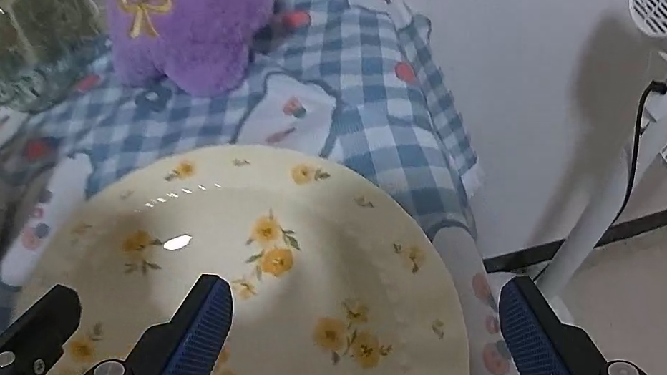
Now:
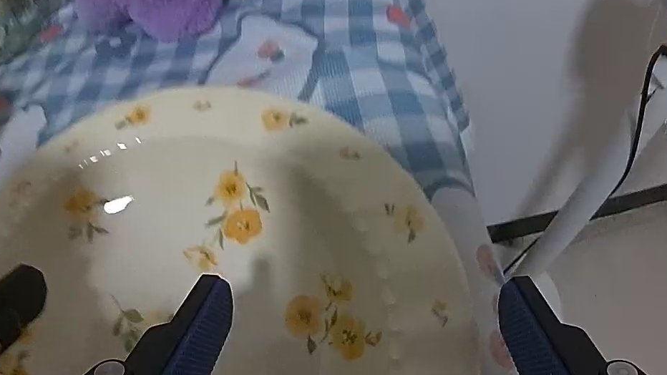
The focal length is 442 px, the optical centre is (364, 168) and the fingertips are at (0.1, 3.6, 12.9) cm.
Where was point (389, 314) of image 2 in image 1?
[398, 331]
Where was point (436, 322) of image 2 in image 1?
[435, 336]
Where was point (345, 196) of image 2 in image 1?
[361, 237]
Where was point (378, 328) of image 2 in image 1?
[389, 341]
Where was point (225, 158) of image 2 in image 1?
[262, 206]
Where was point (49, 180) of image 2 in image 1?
[108, 224]
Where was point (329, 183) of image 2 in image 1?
[348, 226]
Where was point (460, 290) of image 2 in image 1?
[454, 311]
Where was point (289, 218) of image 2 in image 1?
[315, 255]
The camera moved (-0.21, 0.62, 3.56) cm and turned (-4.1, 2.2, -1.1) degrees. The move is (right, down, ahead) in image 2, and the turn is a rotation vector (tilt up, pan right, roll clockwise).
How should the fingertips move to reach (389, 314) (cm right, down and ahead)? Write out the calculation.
Same point in image 1: (398, 331)
Lens distortion: too large to triangulate
Depth: about 12.4 cm
Right of the camera: about 0.7 cm
Down from the camera: about 4.3 cm
From the fingertips = (right, down, depth) - fingertips = (0.7, 4.3, 12.4) - (0.1, 3.6, 12.9) = (0.6, 0.7, -0.5) cm
Is that point where the fingertips would close? yes
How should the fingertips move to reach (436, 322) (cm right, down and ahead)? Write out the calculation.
Same point in image 1: (435, 336)
Lens distortion: small
Without the rotation = (435, 336) rotated by (4.1, -2.2, 1.1) degrees = (413, 301)
Parallax in x = 413 - 436 = -23 px
Pixels from centre = 413 - 364 = 49 px
Depth = (focal length * move right - pixels from centre * move ahead) / parallax = (442 * (-0.21) - 49 * 3.56) / (-23) = (-92.82 - 174.44) / (-23) = -267.26 / (-23) = 11.6 cm
Right of the camera: about 2.0 cm
Down from the camera: about 4.2 cm
From the fingertips = (right, down, depth) - fingertips = (2.0, 4.2, 11.6) - (0.1, 3.6, 12.9) = (1.9, 0.6, -1.3) cm
Is that point where the fingertips would close? yes
